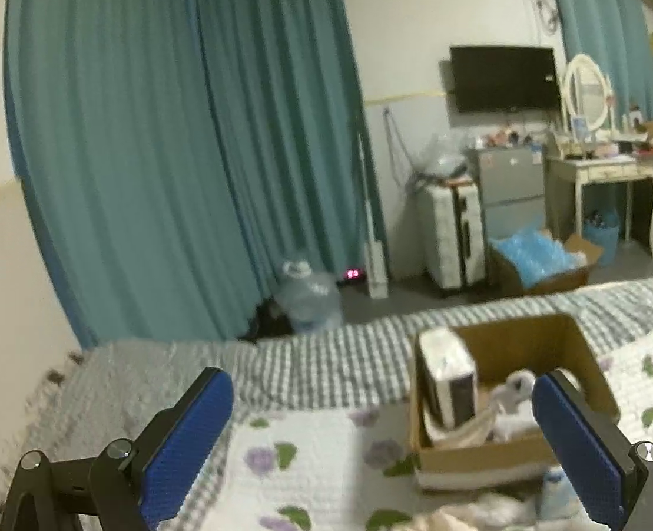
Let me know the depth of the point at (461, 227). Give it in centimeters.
183.8 centimeters
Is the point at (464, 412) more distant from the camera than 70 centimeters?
No
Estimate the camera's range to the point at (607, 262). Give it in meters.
1.780 meters
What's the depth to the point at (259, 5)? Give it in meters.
1.876 meters
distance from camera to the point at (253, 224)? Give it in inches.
92.4 inches
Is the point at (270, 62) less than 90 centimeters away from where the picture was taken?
No
